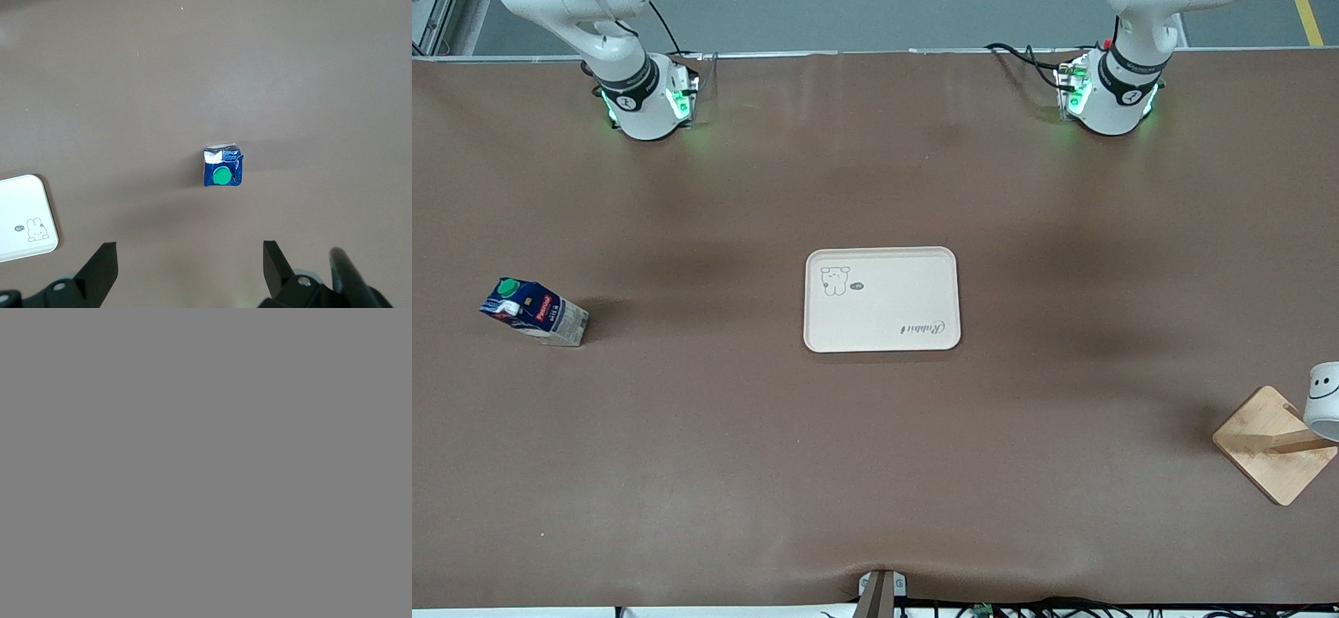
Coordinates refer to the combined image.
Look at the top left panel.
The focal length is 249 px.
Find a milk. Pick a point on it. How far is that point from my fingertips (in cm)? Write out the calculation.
Where the fingertips would meet: at (190, 245), depth ~ 16.4 cm
Milk: at (222, 168), depth ~ 44.4 cm
Forward = object depth - fingertip depth = 44.4 - 16.4 = 28.0 cm
Right of the fingertips ~ 3.9 cm
Down from the fingertips ~ -3.6 cm
Distance = sqrt(forward**2 + right**2 + down**2) = sqrt(28.0**2 + 3.9**2 + (-3.6)**2) = 28.5 cm
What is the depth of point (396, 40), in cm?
60.2
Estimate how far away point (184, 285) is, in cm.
69.0
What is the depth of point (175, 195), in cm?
66.1
